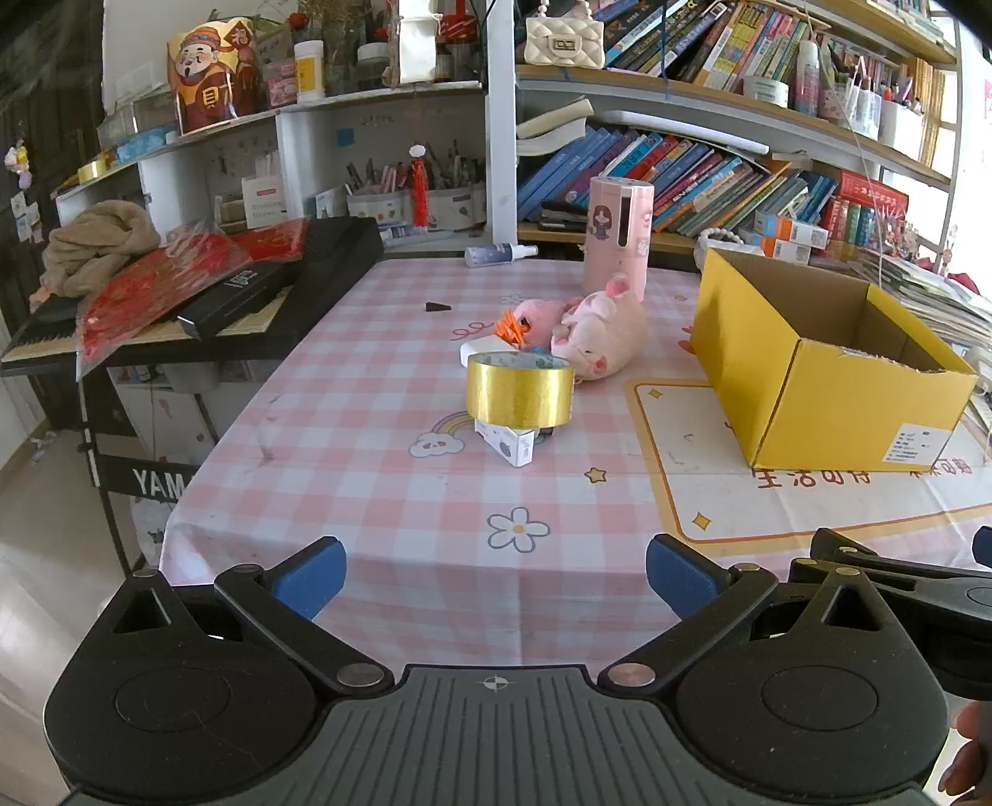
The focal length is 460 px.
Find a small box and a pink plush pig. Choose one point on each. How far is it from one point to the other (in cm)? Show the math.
Small box: pixel (769, 225), depth ≈ 68.2 cm
Pink plush pig: pixel (601, 336), depth ≈ 40.1 cm
Gap across the image ≈ 49.9 cm
Depth gap = 68.2 − 40.1 = 28.1 cm
Total distance = √(gap across the image² + depth gap²) = √(49.9² + 28.1²) = 57.3 cm
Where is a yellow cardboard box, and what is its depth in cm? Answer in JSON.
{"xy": [824, 376], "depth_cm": 27.6}
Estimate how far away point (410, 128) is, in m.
0.857
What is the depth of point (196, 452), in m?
1.158
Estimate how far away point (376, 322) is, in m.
0.548
